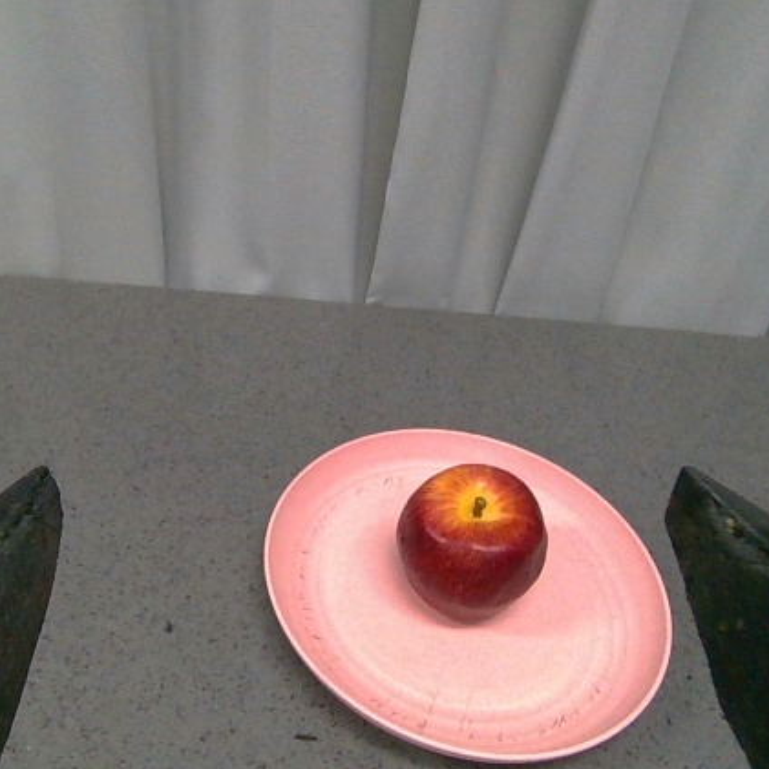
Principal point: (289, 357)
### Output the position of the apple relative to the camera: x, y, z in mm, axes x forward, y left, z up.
374, -94, -93

